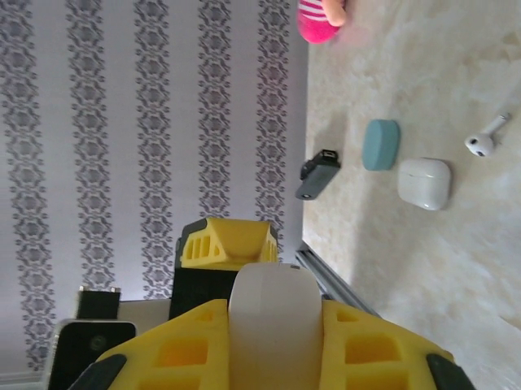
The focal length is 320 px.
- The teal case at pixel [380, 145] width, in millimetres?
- ~42mm
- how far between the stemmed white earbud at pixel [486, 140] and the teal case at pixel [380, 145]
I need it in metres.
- ~0.126m
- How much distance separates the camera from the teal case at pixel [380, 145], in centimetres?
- ~34.8cm
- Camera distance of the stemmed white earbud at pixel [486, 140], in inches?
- ~8.9in
